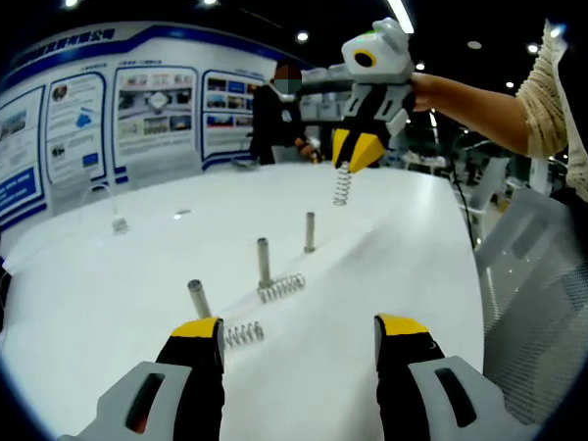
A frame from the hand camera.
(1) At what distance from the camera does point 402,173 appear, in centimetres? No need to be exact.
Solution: roughly 122cm
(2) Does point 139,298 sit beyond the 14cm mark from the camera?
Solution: yes
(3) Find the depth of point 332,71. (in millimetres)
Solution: roughly 2150mm
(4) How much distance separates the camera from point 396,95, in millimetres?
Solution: roughly 186mm
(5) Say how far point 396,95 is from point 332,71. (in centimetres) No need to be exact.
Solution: roughly 268cm
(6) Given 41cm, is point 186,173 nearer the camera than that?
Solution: no
